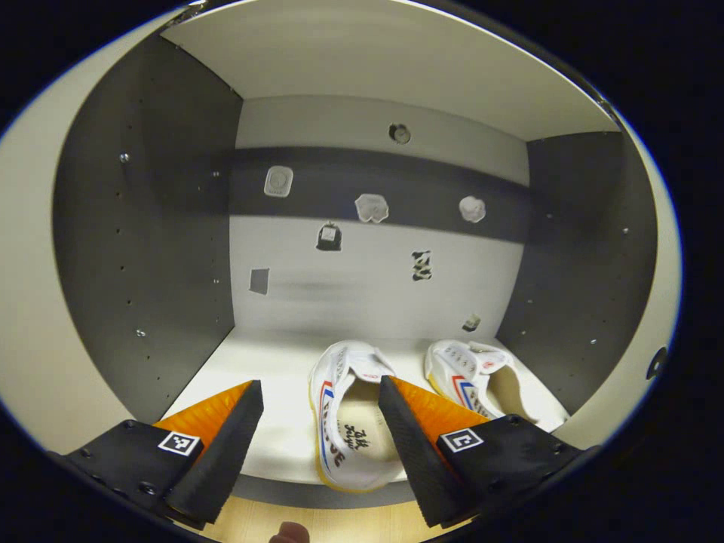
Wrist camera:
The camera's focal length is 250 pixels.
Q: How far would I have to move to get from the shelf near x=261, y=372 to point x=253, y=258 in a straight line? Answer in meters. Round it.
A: 0.19 meters.
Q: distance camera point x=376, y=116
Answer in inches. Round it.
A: 12 inches.
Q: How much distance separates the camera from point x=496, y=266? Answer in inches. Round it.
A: 15 inches.
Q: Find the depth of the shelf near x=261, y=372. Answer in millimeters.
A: 272 millimeters.
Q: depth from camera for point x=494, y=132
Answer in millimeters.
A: 314 millimeters.
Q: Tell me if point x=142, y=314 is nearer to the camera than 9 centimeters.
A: No.
